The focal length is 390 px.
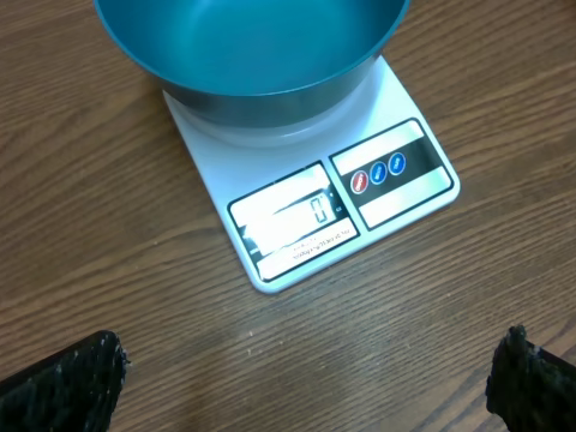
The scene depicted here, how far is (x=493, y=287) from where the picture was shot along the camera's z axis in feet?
0.805

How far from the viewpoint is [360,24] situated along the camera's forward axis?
251 mm

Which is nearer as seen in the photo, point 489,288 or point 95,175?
point 489,288

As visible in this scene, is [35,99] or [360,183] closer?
[360,183]

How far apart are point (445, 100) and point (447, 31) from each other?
0.215 feet

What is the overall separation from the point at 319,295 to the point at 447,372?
0.091m

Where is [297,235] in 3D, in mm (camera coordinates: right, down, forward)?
(6, 12, 243)

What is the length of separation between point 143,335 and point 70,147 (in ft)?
0.482

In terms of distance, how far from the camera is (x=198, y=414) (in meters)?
0.232

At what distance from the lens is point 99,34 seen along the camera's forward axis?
1.049 feet

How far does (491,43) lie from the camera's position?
0.302 meters

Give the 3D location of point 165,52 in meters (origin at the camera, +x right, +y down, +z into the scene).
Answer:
(-0.076, -0.101, 0.246)

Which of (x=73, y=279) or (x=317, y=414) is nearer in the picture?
(x=317, y=414)

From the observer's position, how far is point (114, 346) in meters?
0.097

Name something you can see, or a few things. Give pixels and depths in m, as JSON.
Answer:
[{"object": "bowl", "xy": [247, 49], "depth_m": 0.259}]

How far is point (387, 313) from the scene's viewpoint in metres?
0.244

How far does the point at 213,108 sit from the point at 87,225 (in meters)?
0.136

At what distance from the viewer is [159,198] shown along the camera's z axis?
27.5cm
